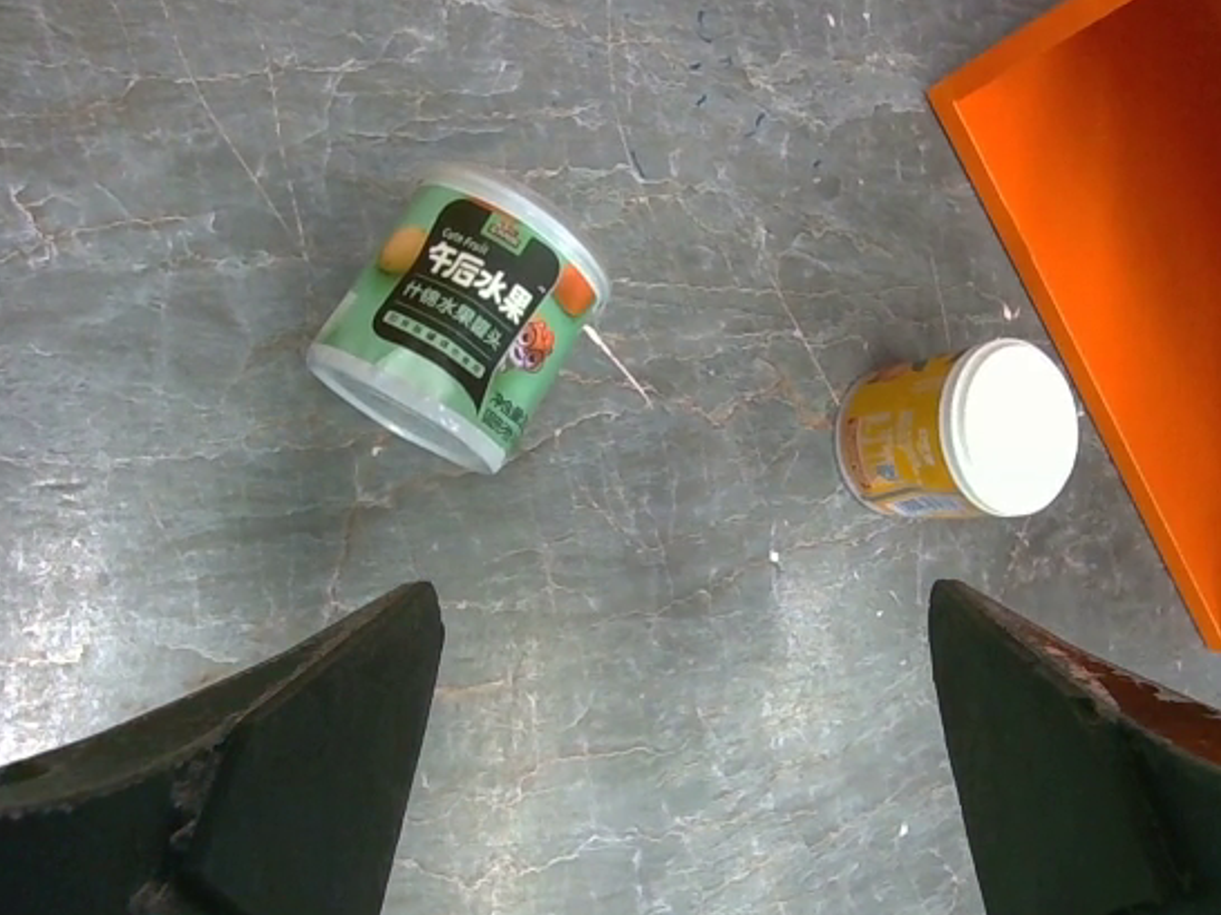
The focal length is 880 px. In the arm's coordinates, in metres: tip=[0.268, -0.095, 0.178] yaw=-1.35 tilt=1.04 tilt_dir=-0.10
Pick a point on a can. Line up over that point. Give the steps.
Can: pixel (448, 338)
Where the gripper would land: (453, 576)
Error right in the picture ≈ -0.017 m
Error up in the picture ≈ 0.065 m
Picture right, in the arm's axes = (cos(yaw), sin(yaw)) = (cos(-1.35), sin(-1.35)) = (0.219, -0.976)
Picture up, in the arm's axes = (-sin(yaw), cos(yaw)) = (0.976, 0.219)
Move = error right × picture right + error up × picture up = -0.017 × (0.219, -0.976) + 0.065 × (0.976, 0.219) = (0.060, 0.031) m
Goal = tip + move = (0.268, -0.095) + (0.060, 0.031) = (0.328, -0.064) m
Distance to move = √(0.060² + 0.031²) = 0.068 m
Already lined up (within 0.02 m)? 0.068 ≥ 0.02, so no
